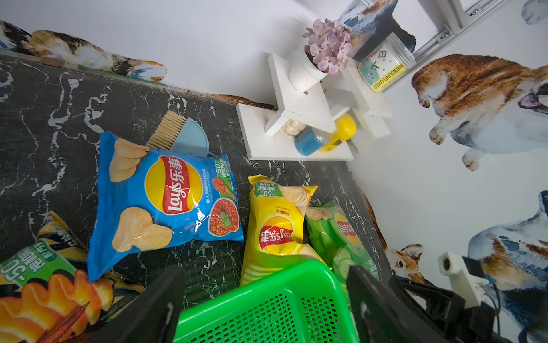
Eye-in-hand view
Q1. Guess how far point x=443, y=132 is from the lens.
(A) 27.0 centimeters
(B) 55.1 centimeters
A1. (B) 55.1 centimeters

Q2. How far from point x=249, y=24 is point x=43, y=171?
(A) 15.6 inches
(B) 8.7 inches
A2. (A) 15.6 inches

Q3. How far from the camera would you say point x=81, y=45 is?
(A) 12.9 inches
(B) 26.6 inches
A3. (A) 12.9 inches

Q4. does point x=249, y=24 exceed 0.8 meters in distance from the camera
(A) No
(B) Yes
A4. (A) No

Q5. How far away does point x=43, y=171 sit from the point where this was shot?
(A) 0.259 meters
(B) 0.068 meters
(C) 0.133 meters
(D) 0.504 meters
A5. (A) 0.259 meters

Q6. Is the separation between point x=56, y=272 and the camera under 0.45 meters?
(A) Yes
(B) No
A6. (A) Yes

